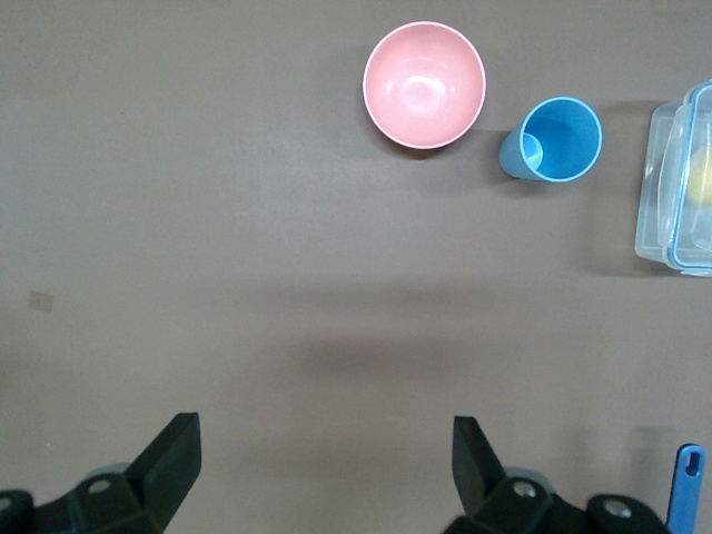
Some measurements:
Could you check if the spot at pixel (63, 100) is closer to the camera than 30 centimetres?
No

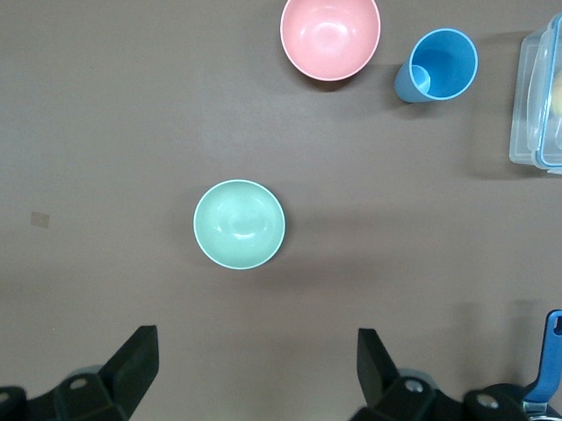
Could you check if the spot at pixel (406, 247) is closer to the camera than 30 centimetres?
No

